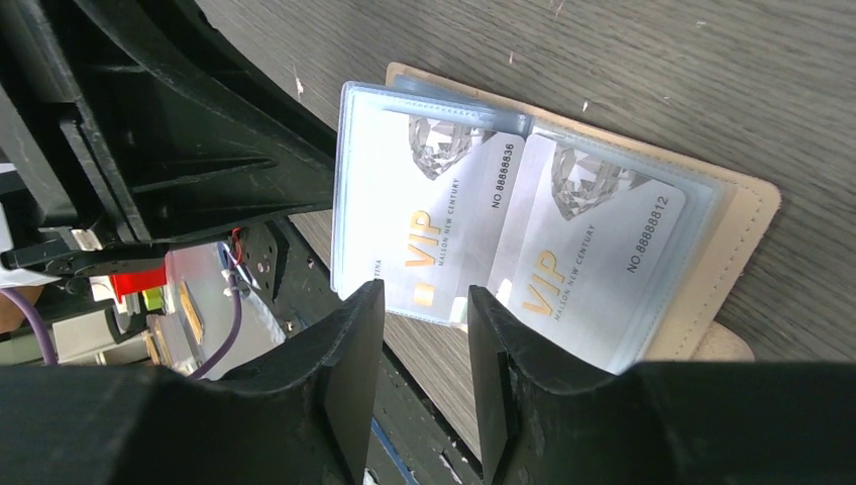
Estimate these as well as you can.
Q1. In this picture, the card holder @ (747, 202) is left of the gripper or right?
Options: left | right
A1. right

Q2. Can you tell how far the card holder @ (747, 202) is from the camera?
Options: 5.4 cm | 2.6 cm | 1.3 cm | 11.1 cm
A2. 11.1 cm

